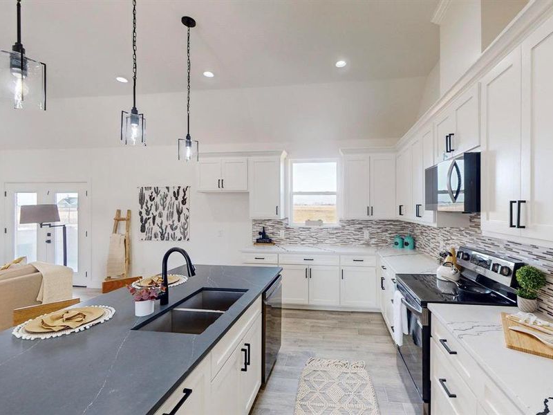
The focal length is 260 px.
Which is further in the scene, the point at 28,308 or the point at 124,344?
the point at 28,308

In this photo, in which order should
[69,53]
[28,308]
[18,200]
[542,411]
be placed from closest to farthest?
[542,411]
[28,308]
[69,53]
[18,200]

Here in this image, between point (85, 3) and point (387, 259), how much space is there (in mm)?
4115

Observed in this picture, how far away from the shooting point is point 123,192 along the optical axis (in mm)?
5197

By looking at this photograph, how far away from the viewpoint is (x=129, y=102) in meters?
4.26

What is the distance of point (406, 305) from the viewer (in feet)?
6.71

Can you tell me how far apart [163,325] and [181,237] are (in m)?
3.48

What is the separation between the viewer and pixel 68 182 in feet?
17.8

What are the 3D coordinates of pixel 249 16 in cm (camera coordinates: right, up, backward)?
(-25, 181, -245)

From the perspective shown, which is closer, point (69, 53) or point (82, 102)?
point (69, 53)

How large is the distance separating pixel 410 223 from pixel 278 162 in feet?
7.83

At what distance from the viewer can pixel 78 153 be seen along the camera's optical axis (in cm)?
536

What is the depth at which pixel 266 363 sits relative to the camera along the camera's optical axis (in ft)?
7.33

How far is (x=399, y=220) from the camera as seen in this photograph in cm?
420

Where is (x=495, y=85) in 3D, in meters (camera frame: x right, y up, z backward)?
(1.29, 0.72, -1.45)

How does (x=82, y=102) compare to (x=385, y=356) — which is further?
(x=82, y=102)

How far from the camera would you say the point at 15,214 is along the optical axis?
5.61m

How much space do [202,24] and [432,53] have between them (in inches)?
98.6

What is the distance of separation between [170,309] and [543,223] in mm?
2055

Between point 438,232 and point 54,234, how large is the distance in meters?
6.92

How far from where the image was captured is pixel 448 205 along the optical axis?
1.92 metres

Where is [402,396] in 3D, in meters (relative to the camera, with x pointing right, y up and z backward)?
(1.07, -1.60, -2.13)

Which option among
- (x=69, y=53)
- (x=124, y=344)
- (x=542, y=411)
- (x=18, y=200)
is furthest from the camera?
(x=18, y=200)
